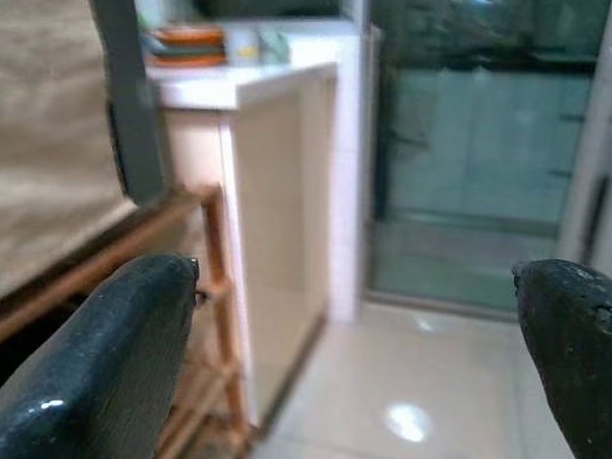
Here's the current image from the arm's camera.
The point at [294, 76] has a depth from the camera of 88 centimeters.
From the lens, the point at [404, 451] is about 99 centimeters away.
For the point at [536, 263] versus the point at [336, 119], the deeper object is the point at [336, 119].
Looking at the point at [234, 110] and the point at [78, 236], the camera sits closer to the point at [78, 236].
